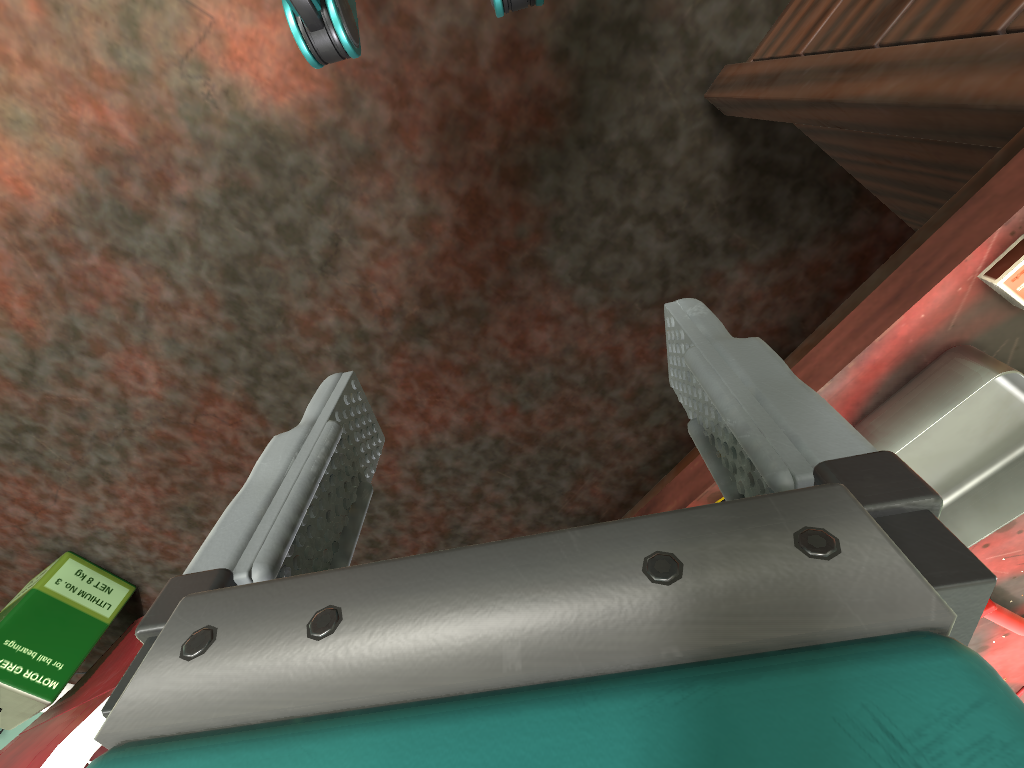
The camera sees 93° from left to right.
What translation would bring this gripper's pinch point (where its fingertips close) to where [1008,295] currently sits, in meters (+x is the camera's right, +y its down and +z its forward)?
(0.298, -0.051, 0.140)

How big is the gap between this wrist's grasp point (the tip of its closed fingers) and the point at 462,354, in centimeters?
102.0

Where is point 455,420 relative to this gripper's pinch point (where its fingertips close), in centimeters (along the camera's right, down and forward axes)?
(-14.7, 9.7, 111.0)

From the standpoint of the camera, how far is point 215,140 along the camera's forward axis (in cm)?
91.8

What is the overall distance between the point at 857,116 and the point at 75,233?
1.361 meters

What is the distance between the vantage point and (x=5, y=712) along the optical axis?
1285mm

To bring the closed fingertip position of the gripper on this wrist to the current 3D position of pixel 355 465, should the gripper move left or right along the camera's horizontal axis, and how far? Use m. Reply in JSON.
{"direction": "left", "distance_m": 0.045}

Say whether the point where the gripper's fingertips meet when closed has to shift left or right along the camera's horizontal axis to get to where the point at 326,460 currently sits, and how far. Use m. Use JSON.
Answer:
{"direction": "left", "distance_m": 0.045}

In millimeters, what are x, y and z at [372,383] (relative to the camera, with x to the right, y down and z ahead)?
(-344, -1, 1201)

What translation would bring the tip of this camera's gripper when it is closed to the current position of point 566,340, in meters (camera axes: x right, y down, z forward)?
(0.128, -0.100, 0.996)

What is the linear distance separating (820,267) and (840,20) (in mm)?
567

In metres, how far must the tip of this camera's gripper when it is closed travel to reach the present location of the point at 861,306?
0.312

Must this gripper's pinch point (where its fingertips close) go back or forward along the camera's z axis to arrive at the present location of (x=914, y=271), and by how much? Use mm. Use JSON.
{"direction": "forward", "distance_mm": 164}

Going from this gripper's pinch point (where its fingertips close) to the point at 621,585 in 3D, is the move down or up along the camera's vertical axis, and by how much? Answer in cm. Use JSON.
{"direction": "down", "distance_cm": 2.6}

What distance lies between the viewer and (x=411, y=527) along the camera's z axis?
57.67 inches

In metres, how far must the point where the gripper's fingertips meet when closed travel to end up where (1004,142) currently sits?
0.508

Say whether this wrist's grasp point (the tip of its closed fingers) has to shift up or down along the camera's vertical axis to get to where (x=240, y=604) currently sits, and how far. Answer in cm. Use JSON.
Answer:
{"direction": "down", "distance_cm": 3.3}

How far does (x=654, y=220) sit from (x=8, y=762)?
1.904 m

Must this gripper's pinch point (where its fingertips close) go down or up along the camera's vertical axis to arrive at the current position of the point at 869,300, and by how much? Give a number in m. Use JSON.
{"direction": "up", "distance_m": 0.055}

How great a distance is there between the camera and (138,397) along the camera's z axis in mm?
1209
